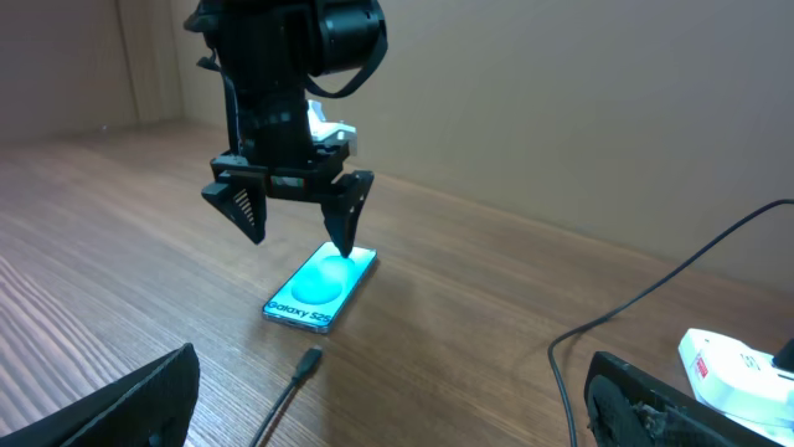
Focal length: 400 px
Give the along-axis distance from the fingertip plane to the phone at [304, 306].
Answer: 237 mm
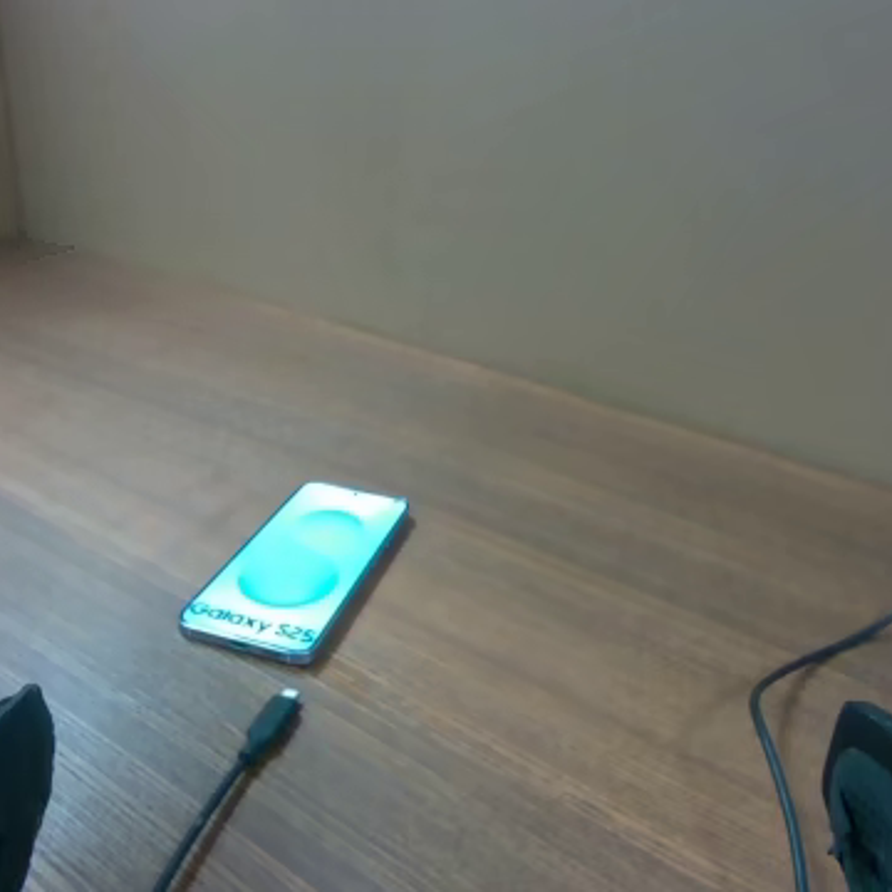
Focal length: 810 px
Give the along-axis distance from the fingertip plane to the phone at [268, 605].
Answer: 242 mm
